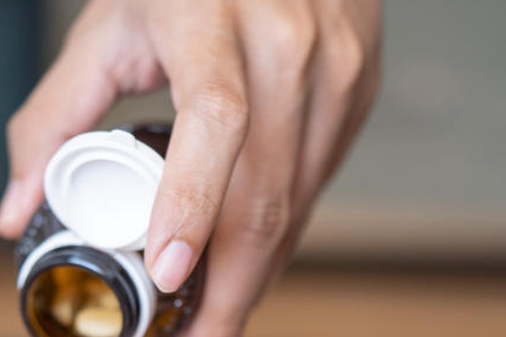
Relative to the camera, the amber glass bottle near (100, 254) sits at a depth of 15.9 inches.
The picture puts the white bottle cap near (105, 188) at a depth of 15.9 inches.
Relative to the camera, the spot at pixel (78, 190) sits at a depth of 16.0 inches.
